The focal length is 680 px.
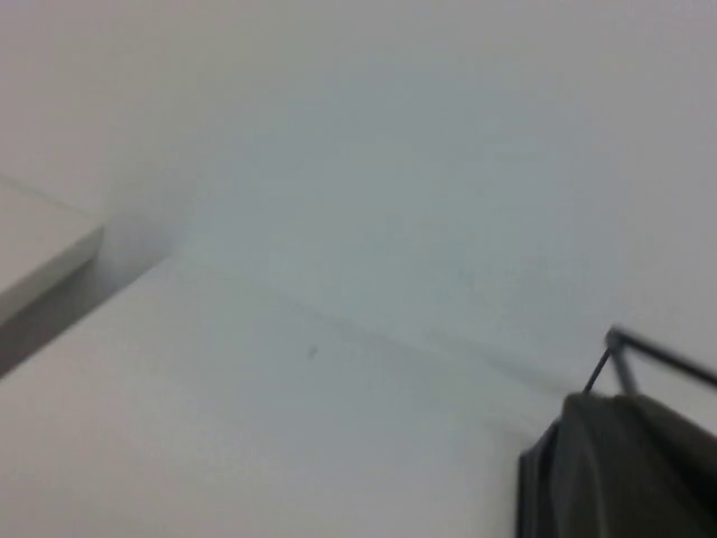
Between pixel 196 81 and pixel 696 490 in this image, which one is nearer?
pixel 696 490

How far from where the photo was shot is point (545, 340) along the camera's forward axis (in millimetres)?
612

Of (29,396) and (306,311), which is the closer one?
(29,396)

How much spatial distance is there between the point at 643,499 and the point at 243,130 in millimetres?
538

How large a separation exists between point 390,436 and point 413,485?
51 mm

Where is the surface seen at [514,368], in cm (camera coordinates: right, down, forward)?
(14.8, 7.7, 62.8)

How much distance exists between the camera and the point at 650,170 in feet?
1.761

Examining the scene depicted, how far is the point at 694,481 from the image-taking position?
87 mm

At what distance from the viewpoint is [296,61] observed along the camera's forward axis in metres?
0.545

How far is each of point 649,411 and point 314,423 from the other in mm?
401

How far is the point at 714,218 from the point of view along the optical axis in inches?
21.45

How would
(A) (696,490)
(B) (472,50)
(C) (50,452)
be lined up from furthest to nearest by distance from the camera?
(B) (472,50) > (C) (50,452) > (A) (696,490)

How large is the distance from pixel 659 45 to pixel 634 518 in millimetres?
507

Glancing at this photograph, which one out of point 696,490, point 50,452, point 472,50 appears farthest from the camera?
point 472,50

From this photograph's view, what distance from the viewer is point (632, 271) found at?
22.76 inches

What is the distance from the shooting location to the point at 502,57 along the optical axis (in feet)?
1.707

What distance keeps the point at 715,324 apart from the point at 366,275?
301 millimetres

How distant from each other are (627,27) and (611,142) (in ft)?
0.276

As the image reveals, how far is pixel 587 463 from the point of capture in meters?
0.094

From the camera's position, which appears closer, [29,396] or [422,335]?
[29,396]

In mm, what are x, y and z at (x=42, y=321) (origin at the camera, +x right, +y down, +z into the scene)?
(-271, 32, 594)

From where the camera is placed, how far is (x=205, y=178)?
59.9 cm

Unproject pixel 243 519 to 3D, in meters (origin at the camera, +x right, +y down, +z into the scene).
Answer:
(-0.061, 0.130, 0.377)
